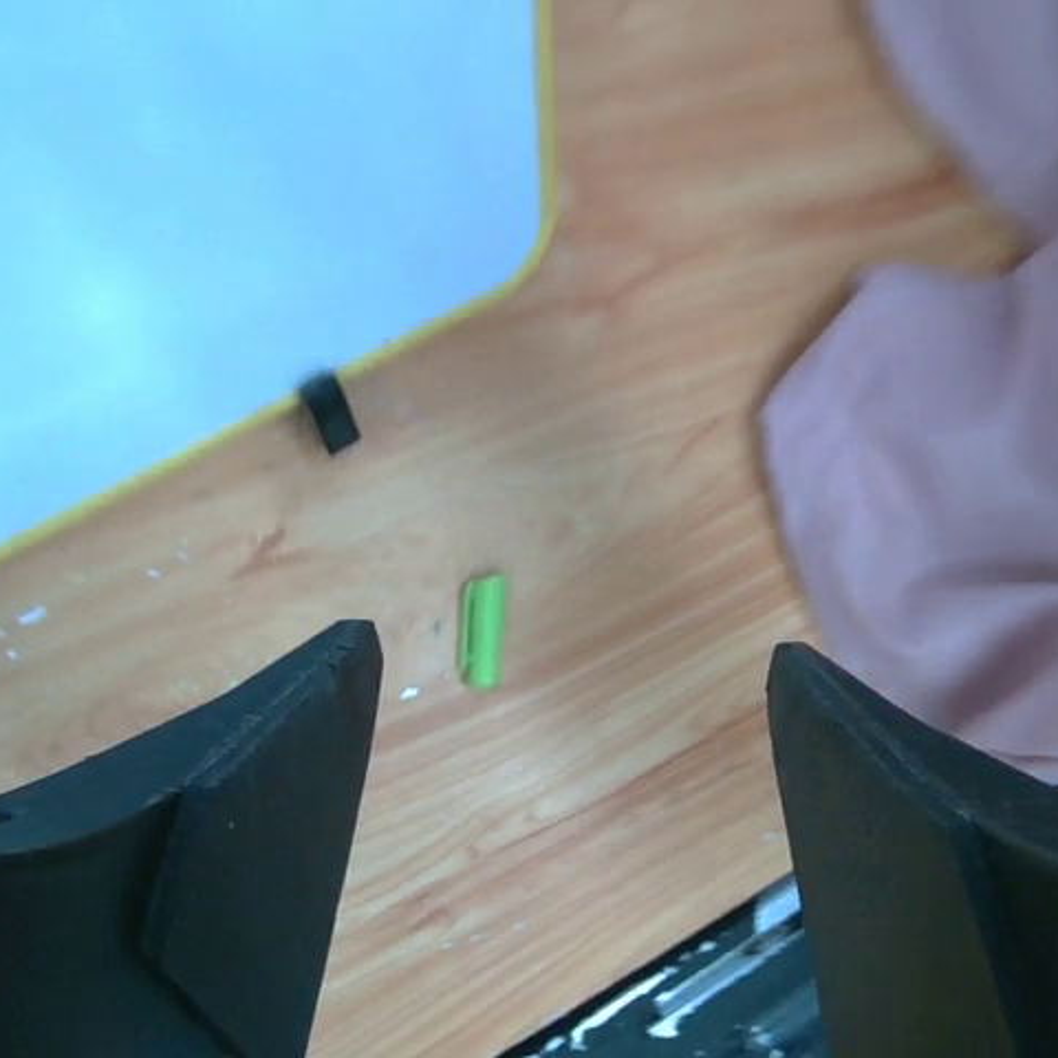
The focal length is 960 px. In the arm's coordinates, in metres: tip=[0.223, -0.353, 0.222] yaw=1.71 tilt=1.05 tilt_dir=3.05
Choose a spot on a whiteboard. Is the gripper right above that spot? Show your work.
Whiteboard: at (23, 225)
Where the gripper would land: (362, 659)
Offset right in the image ≈ -0.100 m
Offset up in the image ≈ 0.097 m
Image right, in the arm's axes = (cos(yaw), sin(yaw)) = (cos(1.71), sin(1.71)) = (-0.139, 0.990)
Image up, in the arm's axes = (-sin(yaw), cos(yaw)) = (-0.990, -0.139)
Move = offset right × image right + offset up × image up = -0.100 × (-0.139, 0.990) + 0.097 × (-0.990, -0.139) = (-0.082, -0.112) m
Target = tip + move = (0.223, -0.353) + (-0.082, -0.112) = (0.141, -0.465) m
Distance to move = √((-0.082)² + (-0.112)²) = 0.139 m
Lined up (within 0.02 m)? 0.139 ≥ 0.02, so no
